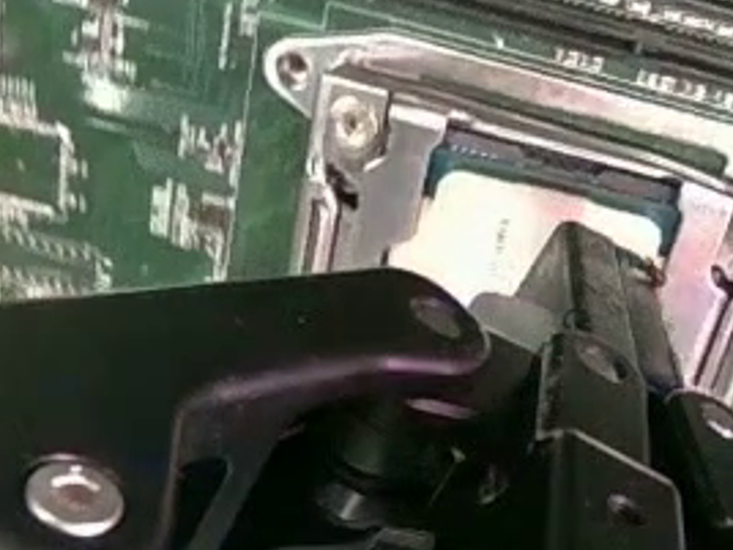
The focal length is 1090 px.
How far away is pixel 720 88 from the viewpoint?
0.172m

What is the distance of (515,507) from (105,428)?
0.037m

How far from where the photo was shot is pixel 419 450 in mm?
108

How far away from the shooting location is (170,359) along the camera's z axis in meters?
0.089

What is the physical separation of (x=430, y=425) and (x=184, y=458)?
1.20 inches

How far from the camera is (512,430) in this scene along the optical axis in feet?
0.358

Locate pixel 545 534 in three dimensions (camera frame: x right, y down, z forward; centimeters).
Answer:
(1.4, 2.0, 8.3)

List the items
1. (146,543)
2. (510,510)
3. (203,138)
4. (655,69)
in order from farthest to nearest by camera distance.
(203,138) → (655,69) → (510,510) → (146,543)

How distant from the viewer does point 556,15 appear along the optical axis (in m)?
0.172

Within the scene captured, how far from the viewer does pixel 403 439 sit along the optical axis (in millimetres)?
107

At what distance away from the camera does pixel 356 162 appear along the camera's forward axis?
0.187m

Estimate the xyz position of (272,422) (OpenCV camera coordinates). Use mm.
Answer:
(-8, 13, 95)

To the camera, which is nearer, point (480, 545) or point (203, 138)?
point (480, 545)

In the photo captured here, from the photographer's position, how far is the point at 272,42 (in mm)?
186

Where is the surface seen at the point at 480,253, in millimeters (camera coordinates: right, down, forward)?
(20, -4, 189)

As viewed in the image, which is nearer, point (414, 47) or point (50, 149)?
point (414, 47)

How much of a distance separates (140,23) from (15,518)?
0.441ft

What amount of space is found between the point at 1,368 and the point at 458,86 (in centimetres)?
11.4

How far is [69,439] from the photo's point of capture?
0.077 m

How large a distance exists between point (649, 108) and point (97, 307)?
0.112m

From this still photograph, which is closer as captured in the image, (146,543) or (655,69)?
(146,543)

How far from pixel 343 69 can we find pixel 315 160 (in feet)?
0.053

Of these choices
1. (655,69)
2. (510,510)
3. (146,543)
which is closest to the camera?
(146,543)
